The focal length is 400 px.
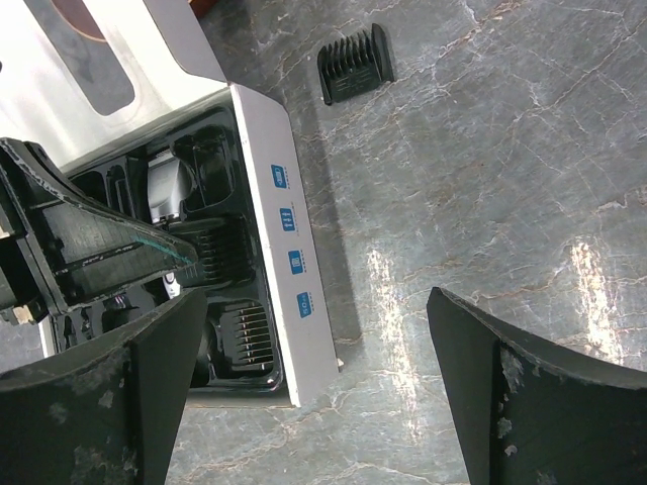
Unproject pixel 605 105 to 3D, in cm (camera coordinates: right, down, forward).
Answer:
(15.2, -7.4, 20.9)

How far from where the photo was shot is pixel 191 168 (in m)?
0.298

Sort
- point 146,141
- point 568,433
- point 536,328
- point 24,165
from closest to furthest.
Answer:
point 568,433
point 24,165
point 536,328
point 146,141

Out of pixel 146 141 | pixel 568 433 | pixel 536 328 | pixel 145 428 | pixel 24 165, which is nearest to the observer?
pixel 568 433

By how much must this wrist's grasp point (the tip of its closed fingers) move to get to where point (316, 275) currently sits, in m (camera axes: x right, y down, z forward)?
(-0.001, 0.002, 0.138)

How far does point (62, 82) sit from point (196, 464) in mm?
343

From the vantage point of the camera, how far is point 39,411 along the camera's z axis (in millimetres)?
62

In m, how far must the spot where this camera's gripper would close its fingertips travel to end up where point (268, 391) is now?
0.133

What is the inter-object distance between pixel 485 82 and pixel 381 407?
22.4 cm

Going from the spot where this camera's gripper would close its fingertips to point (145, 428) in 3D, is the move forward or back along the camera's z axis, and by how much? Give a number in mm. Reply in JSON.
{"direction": "back", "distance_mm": 51}

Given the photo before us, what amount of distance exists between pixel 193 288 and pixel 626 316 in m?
0.266

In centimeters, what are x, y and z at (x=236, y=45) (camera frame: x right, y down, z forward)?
(-6.9, -16.0, 31.9)

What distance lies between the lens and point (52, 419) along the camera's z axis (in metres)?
0.065

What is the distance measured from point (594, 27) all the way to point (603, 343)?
170mm

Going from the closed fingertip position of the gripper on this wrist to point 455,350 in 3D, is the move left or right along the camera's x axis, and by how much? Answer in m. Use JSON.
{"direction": "right", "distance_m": 0.043}

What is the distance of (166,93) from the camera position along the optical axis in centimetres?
26.7

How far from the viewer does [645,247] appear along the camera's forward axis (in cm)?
20.4

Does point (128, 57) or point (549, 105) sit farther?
point (128, 57)

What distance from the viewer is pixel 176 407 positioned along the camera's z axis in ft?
0.392

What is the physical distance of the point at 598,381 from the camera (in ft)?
0.212

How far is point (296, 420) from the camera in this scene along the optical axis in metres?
0.312

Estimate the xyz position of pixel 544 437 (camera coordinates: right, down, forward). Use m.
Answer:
(0.042, 0.037, 0.074)

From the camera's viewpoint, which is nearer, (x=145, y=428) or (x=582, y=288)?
(x=145, y=428)

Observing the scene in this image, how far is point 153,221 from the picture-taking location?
0.305 m

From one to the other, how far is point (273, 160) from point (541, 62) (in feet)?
0.556

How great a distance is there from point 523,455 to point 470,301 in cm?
17.2
